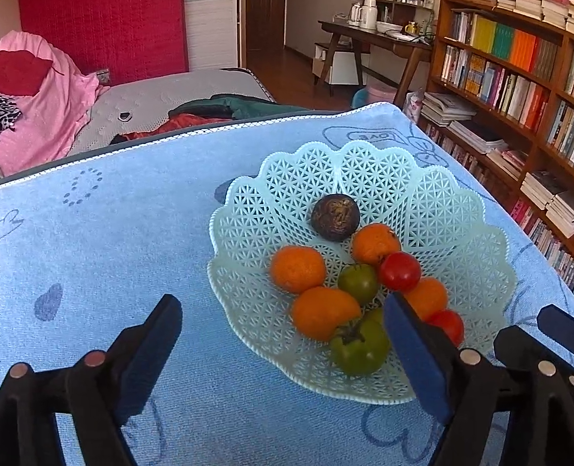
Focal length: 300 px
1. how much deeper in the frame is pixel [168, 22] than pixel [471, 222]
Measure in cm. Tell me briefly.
Looks like 188 cm.
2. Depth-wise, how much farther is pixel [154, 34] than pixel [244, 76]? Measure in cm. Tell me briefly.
Close to 34 cm.
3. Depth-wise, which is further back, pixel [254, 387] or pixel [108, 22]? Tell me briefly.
Pixel [108, 22] is further.
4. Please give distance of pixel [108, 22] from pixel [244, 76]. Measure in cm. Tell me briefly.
Straight line: 162 cm.
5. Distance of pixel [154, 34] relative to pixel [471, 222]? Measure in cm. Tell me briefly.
~298 cm
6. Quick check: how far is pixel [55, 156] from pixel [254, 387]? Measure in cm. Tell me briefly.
It's about 133 cm.
